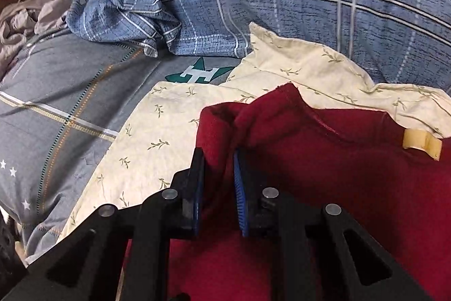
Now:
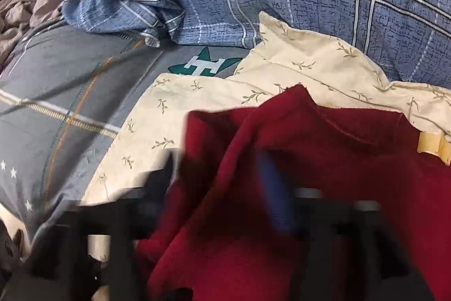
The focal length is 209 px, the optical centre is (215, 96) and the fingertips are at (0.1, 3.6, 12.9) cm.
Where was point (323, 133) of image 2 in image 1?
[311, 132]
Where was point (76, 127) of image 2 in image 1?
[76, 131]
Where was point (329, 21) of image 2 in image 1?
[314, 28]
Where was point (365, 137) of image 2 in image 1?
[351, 136]
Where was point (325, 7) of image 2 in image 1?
[309, 16]
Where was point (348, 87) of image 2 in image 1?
[333, 91]
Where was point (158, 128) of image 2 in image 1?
[154, 130]
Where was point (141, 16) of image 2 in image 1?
[140, 27]
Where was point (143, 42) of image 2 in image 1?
[142, 52]
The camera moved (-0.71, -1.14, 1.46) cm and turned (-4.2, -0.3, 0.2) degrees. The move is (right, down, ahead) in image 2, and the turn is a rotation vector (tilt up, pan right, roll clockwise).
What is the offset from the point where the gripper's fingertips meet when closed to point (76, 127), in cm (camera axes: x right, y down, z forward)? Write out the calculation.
In image 1: (76, 131)
Lens distortion: noticeable, but triangulation still works here
Without the rotation = (76, 131) rotated by (4.2, 0.3, -0.2) degrees = (79, 116)
Parallax in y = 116 − 127 = -11 px
Pixels from centre = 116 − 96 = 20 px
Depth = (focal length × move down − pixels from centre × move ahead) / parallax = (209 × (-1.14) − 20 × 1.46) / (-11) = (-238.26 − 29.2) / (-11) = -267.46 / (-11) = 24.3 cm
Right of the camera ≈ -19.4 cm
Down from the camera ≈ 4.3 cm
Offset = (right, down, depth) − fingertips = (-19.4, 4.3, 24.3) − (0.1, 3.6, 12.9) = (-19.5, 0.7, 11.4) cm
If I closed now, would that point be between the fingertips? no
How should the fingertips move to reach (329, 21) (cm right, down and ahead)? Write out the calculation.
In image 1: (314, 28)
Lens distortion: too large to triangulate
Estimated depth ≈ 16.8 cm
Right of the camera ≈ 10.8 cm
Down from the camera ≈ -7.2 cm
Offset = (right, down, depth) − fingertips = (10.8, -7.2, 16.8) − (0.1, 3.6, 12.9) = (10.7, -10.8, 3.9) cm
If I closed now, would that point be between the fingertips? no
